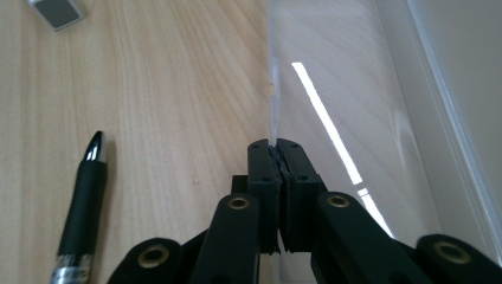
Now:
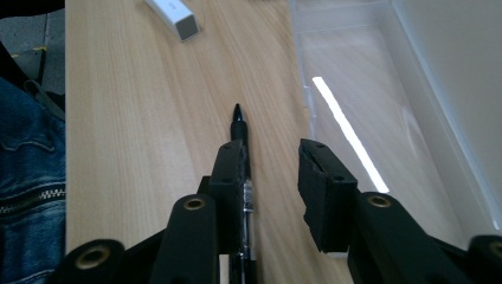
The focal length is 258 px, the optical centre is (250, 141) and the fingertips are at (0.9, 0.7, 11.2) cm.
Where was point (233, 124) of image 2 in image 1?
[82, 165]
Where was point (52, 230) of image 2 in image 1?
out of view
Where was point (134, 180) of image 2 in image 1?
out of view
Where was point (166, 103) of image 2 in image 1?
[9, 121]
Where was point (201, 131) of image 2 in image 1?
[47, 168]
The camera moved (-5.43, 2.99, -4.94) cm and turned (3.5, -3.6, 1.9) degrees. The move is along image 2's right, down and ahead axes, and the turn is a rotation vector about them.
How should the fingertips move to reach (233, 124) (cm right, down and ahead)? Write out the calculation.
Match in image 1: (82, 165)
Lens distortion: small
With the camera's turn undone = (82, 165) rotated by (-3.5, 3.6, -1.9) degrees = (104, 185)
Parallax in x = 104 - 233 = -129 px
Pixels from centre = 104 - 250 = -146 px
Depth = (focal length × move right - pixels from centre × move ahead) / parallax = (258 × (-5.43) - (-146) × (-4.94)) / (-129) = (-1400.94 - 721.24) / (-129) = -2122.18 / (-129) = 16.5 cm
Right of the camera = (x - centre x) × depth / focal length = (233 - 250) × 16.5 / 258 = -1.1 cm
Down from the camera = (y - centre y) × depth / focal length = (124 - 141) × 16.5 / 258 = -1.1 cm
From the fingertips = (right, down, depth) - fingertips = (-1.1, -1.1, 16.5) - (0.9, 0.7, 11.2) = (-2.0, -1.8, 5.3) cm
Between the fingers? no
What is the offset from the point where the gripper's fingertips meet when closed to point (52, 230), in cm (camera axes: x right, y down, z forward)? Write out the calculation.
Match in image 1: out of view, so can't triangulate
Estimated depth ≈ 17.3 cm
Right of the camera = (x - centre x) × depth / focal length = (52 - 250) × 17.3 / 258 = -13.3 cm
Down from the camera = (y - centre y) × depth / focal length = (230 - 141) × 17.3 / 258 = 6.0 cm
From the fingertips = (right, down, depth) - fingertips = (-13.3, 6.0, 17.3) - (0.9, 0.7, 11.2) = (-14.2, 5.3, 6.1) cm
Between the fingers? no
